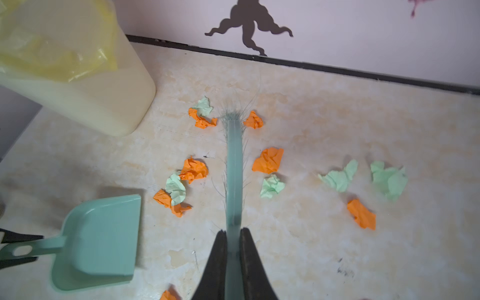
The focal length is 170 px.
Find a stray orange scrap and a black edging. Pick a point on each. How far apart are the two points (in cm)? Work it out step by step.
Stray orange scrap: at (364, 216), depth ~ 30.2 cm
Black edging: at (329, 70), depth ~ 45.0 cm
Difference across the image ~ 30.6 cm
Depth difference = 45.0 - 30.2 = 14.8 cm
Distance = sqrt(difference across the image**2 + depth difference**2) = sqrt(30.6**2 + 14.8**2) = 34.0 cm
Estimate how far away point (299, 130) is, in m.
0.39
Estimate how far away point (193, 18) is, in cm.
48.1
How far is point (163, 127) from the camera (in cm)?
43.3
